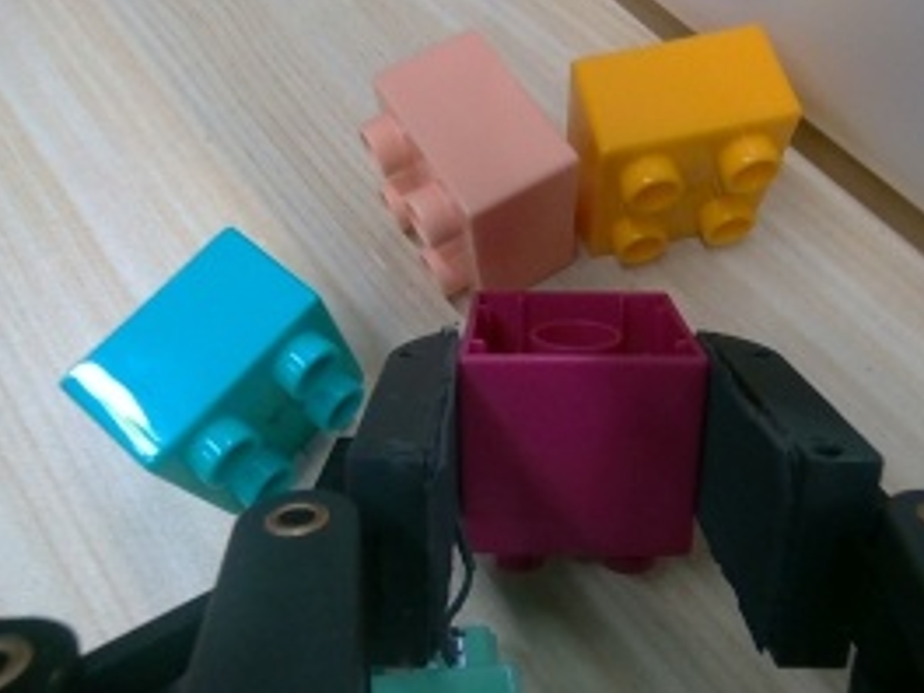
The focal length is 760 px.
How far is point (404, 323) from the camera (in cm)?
13.6
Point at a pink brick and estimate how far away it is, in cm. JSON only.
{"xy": [470, 159], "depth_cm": 11.2}
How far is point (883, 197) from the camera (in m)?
0.14
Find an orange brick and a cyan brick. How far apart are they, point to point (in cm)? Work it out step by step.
Orange brick: pixel (680, 134), depth ≈ 11.3 cm
Cyan brick: pixel (211, 358), depth ≈ 10.2 cm
Gap in the image plane ≈ 7.3 cm
Depth gap = 11.3 - 10.2 = 1.1 cm
Total distance = sqrt(gap in the image plane^2 + depth gap^2) = sqrt(7.3^2 + 1.1^2) = 7.4 cm
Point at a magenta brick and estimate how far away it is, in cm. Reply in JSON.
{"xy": [575, 425], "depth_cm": 9.1}
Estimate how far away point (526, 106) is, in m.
0.12
